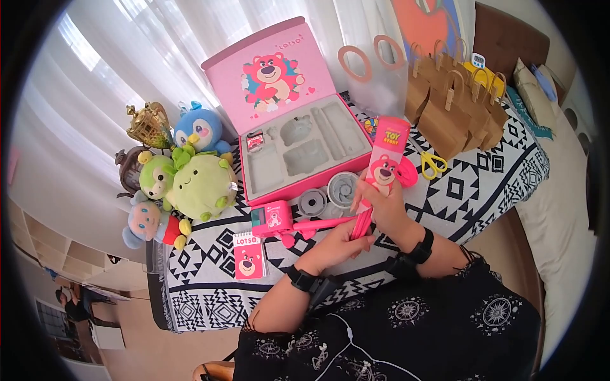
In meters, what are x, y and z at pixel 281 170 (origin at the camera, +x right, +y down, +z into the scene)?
(-0.057, -0.038, 0.464)

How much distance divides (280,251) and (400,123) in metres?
0.37

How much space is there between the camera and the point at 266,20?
0.35 m

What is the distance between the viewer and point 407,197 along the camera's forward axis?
40.5cm

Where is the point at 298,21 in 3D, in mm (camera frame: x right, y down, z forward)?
(-20, -438, 379)

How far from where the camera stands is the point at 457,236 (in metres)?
0.33

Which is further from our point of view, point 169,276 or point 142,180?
point 169,276

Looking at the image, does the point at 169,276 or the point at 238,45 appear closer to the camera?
the point at 238,45

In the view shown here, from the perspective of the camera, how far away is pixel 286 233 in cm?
45.0

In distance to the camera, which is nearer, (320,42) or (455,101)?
(455,101)

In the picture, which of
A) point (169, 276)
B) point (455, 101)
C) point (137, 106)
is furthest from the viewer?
point (169, 276)

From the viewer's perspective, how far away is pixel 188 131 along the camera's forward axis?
465 millimetres

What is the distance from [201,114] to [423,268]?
64.7 centimetres

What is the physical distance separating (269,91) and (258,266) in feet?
1.52

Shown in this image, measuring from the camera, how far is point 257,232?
16.86 inches

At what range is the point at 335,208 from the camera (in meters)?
0.44

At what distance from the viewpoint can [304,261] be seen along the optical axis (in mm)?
350

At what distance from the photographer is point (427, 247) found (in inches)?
11.06

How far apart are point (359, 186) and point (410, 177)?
20.3 cm

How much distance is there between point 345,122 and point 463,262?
0.42 meters

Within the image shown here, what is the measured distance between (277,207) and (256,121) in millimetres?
275

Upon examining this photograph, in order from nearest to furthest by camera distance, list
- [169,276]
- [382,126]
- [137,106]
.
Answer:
[382,126], [137,106], [169,276]

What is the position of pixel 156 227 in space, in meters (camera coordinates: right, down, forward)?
(-0.468, 0.126, 0.469)
